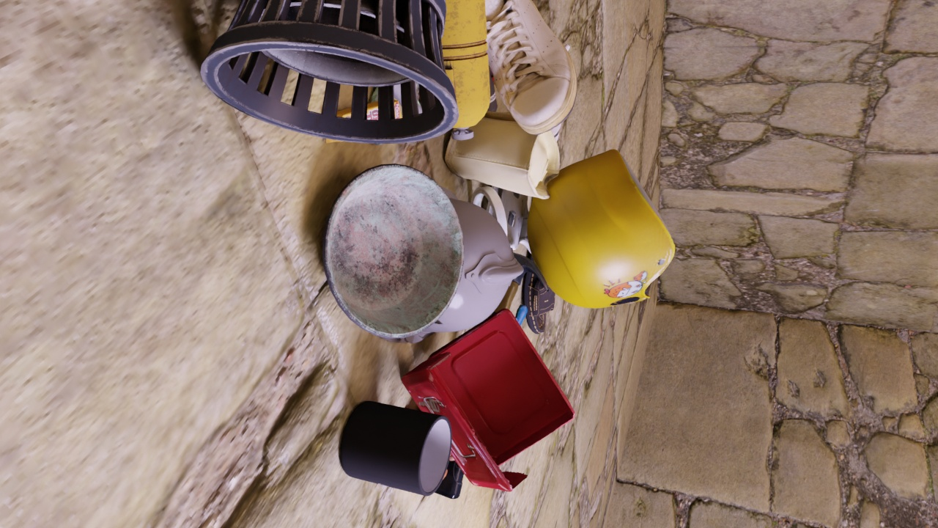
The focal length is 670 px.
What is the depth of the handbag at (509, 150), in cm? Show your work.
Endpoints: (448, 140), (558, 172)
Real size ≈ 14.3 cm
Size in the image = sqrt((558 - 448)^2 + (172 - 140)^2) = 115 px
Depth = focal length * real size / size in the image = 670 * 14.3 / 115 = 83.3 cm
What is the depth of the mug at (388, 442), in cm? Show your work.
Endpoints: (341, 433), (449, 459)
Real size ≈ 11.5 cm
Size in the image = sqrt((449 - 341)^2 + (459 - 433)^2) = 111 px
Depth = focal length * real size / size in the image = 670 * 11.5 / 111 = 69.4 cm
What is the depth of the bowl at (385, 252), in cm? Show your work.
Endpoints: (391, 164), (391, 340)
Real size ≈ 16.2 cm
Size in the image = 340 - 164 = 176 px
Depth = focal length * real size / size in the image = 670 * 16.2 / 176 = 61.7 cm
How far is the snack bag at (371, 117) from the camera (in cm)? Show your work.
Endpoints: (325, 139), (401, 109)
Real size ≈ 7.4 cm
Size in the image = sqrt((401 - 325)^2 + (139 - 109)^2) = 82 px
Depth = focal length * real size / size in the image = 670 * 7.4 / 82 = 60.5 cm
